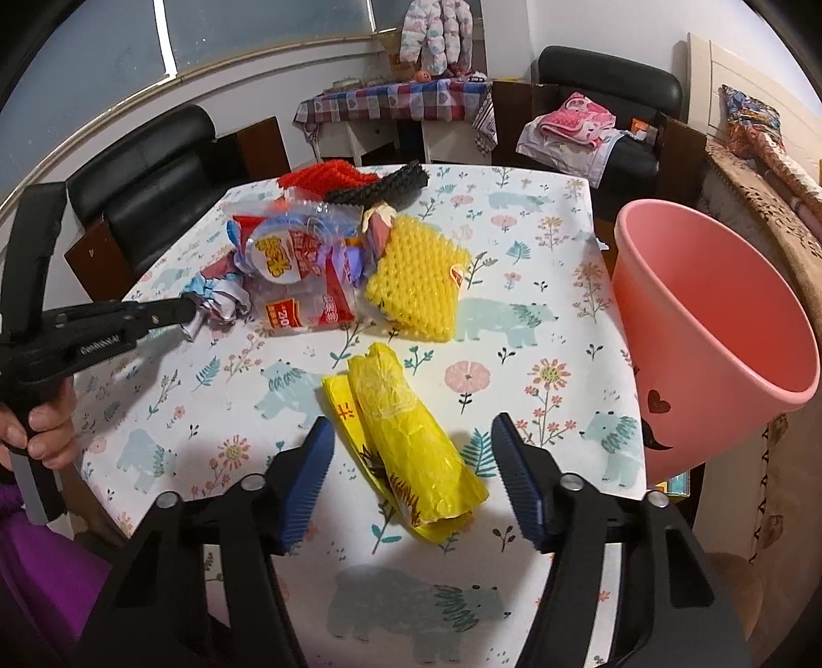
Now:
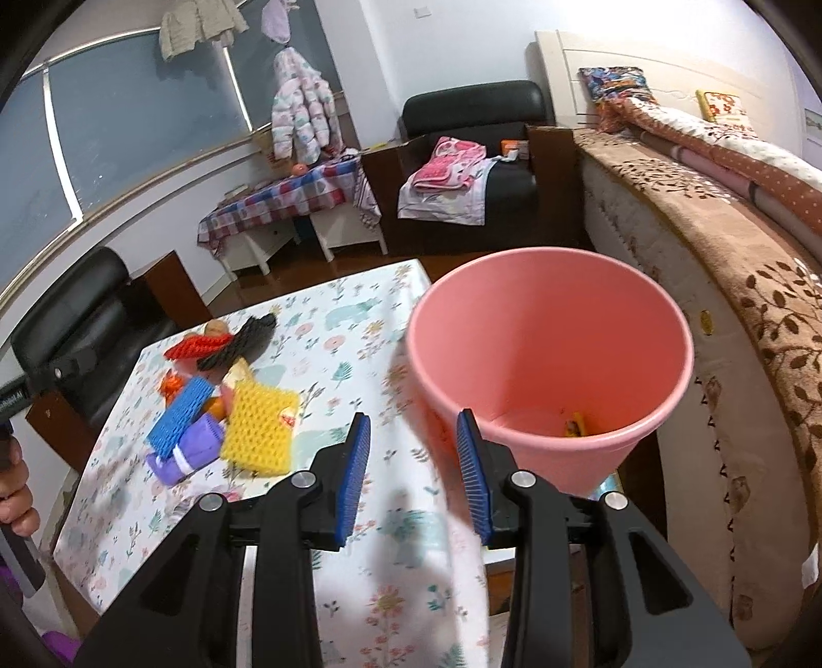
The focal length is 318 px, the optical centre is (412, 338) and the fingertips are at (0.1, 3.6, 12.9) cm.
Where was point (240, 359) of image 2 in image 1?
[383, 204]
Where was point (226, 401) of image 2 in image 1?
[376, 235]
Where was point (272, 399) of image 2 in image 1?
[442, 248]
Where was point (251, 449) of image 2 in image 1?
[413, 294]
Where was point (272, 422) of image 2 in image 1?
[440, 272]
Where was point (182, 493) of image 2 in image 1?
[263, 340]
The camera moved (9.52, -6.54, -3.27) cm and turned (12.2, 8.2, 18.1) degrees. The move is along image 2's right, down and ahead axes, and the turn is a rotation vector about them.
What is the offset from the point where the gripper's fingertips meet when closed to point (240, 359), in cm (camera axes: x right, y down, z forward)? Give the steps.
Match in image 1: (383, 204)
Lens distortion: too large to triangulate
Depth ~ 30.6 cm
Right of the camera ~ -18.5 cm
Down from the camera ~ 2.2 cm
From the fingertips = (right, down, depth) - fingertips = (-18.5, 2.2, 30.6) - (0.1, 3.6, 12.9) = (-18.6, -1.4, 17.7) cm
If I closed now, would that point be between the fingertips? no
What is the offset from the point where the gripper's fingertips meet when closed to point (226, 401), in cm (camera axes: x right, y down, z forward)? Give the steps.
Match in image 1: (376, 235)
Lens distortion: too large to triangulate
Depth ~ 23.6 cm
Right of the camera ~ -16.1 cm
Down from the camera ~ 5.4 cm
From the fingertips = (right, down, depth) - fingertips = (-16.1, 5.4, 23.6) - (0.1, 3.6, 12.9) = (-16.2, 1.8, 10.7) cm
If I closed now, would that point be between the fingertips? no
